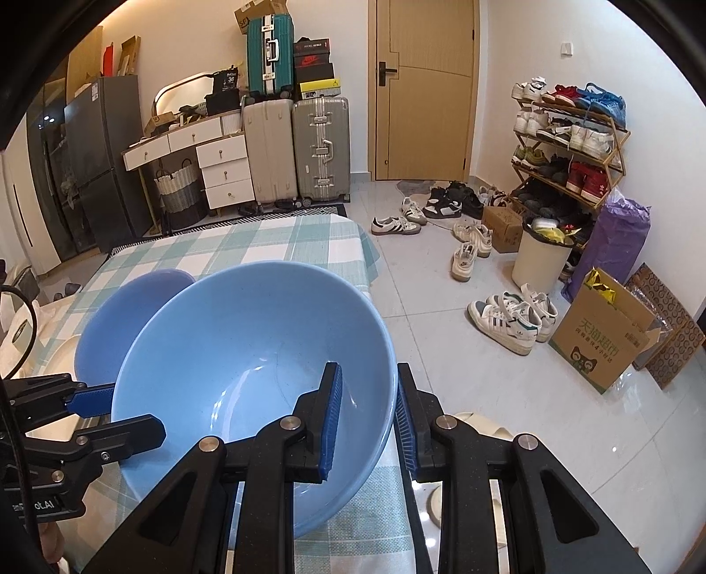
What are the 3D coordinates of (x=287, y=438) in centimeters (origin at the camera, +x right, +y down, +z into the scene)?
(-2.1, 4.8, 7.5)

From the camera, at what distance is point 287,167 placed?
70.44 inches

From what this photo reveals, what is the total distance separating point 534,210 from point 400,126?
148.0 centimetres

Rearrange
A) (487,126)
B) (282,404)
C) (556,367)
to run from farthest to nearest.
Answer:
(487,126)
(556,367)
(282,404)

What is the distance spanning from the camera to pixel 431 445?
0.242ft

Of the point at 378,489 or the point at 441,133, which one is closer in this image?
the point at 378,489

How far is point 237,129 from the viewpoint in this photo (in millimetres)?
1580

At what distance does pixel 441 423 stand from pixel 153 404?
0.190m

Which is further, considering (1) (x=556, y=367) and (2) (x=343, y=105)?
(2) (x=343, y=105)

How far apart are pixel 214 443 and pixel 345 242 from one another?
468 mm

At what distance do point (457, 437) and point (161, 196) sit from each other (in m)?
2.473

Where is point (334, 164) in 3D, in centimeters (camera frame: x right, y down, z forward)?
(-14.1, -88.3, 181.2)

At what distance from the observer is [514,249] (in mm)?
1418

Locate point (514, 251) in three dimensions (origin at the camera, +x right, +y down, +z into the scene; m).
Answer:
(0.971, -0.230, 1.428)

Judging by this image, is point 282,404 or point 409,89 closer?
point 282,404

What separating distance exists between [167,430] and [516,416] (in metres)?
0.906

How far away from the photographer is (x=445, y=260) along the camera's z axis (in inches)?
53.80

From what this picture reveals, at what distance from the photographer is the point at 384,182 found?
242.0 centimetres

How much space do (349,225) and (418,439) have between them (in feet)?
1.762

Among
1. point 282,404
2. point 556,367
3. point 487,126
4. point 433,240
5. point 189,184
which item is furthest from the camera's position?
point 487,126

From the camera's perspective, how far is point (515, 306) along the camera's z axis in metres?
0.870

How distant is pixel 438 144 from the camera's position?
234.6cm

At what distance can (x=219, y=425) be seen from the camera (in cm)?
16.9
